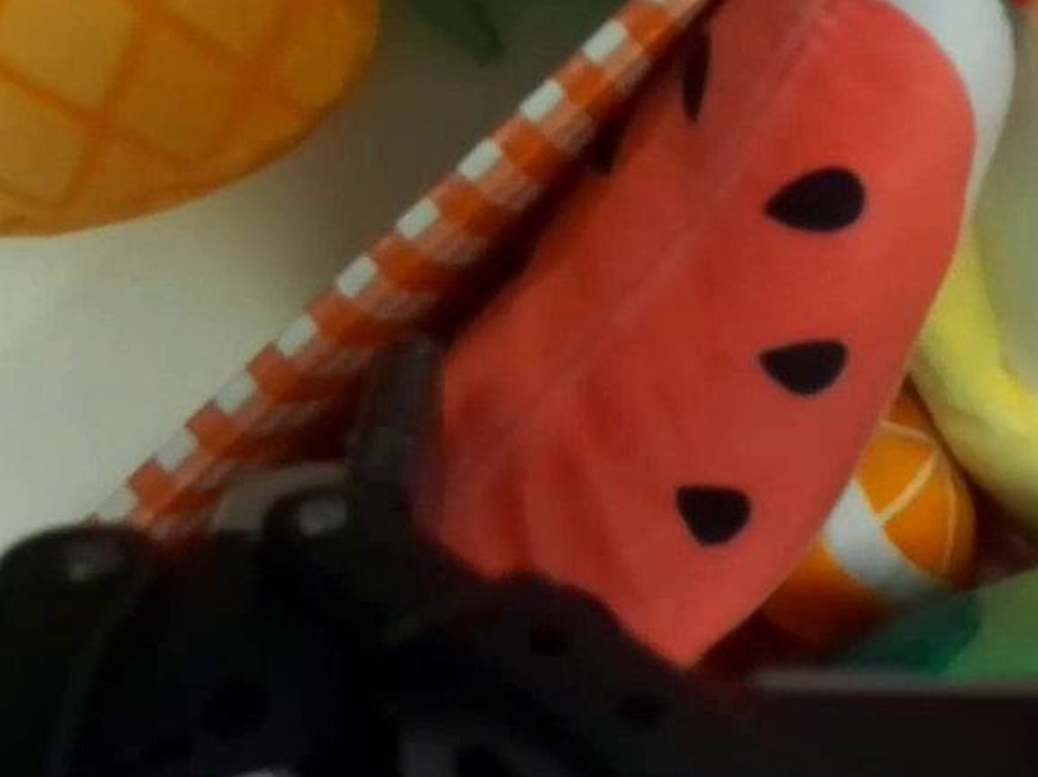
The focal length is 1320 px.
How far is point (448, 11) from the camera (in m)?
0.243
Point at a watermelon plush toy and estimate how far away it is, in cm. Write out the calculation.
Position in the image: (670, 375)
Edges: (596, 163), (898, 379)
Span in the image = √((898 − 596)² + (379 − 163)²) = 371 px
Physical span ≈ 4.6 cm
Depth = focal length × physical span ÷ span in the image = 1320 × 4.6 ÷ 371 = 16.4 cm
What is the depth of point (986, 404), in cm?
19.7
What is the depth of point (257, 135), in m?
0.206
